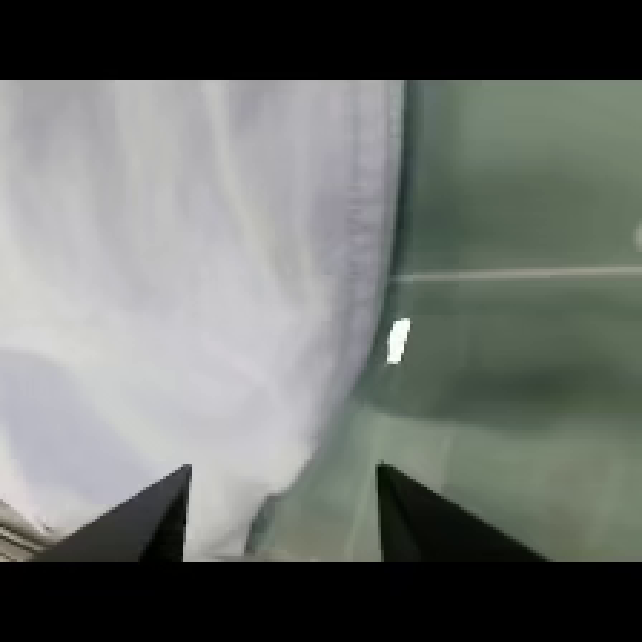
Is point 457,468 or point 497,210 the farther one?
point 457,468

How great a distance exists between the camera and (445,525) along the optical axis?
0.150 m

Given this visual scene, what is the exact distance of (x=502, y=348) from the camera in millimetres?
150

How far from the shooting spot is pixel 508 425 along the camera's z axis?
16.3 centimetres

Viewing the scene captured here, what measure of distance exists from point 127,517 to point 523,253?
0.343 feet

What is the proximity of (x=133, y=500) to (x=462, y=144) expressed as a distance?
0.366 feet

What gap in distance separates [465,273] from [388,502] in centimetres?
7.0

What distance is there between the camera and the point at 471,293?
14.6 cm

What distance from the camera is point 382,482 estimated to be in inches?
7.39

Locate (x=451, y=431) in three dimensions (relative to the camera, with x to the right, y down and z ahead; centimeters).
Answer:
(4.6, 2.0, 17.5)

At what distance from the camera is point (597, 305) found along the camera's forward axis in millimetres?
131

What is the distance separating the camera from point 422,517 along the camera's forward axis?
0.158m

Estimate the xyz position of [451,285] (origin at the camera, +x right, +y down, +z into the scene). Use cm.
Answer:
(3.9, -1.6, 14.8)

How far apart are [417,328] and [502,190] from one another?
0.141 feet

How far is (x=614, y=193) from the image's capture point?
0.117 meters

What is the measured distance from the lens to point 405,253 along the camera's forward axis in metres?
0.150

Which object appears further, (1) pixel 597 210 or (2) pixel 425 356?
(2) pixel 425 356

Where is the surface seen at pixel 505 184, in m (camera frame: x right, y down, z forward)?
(0.044, -0.033, 0.127)

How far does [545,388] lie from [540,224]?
1.61 inches

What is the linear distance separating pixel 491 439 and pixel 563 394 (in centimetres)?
2.6
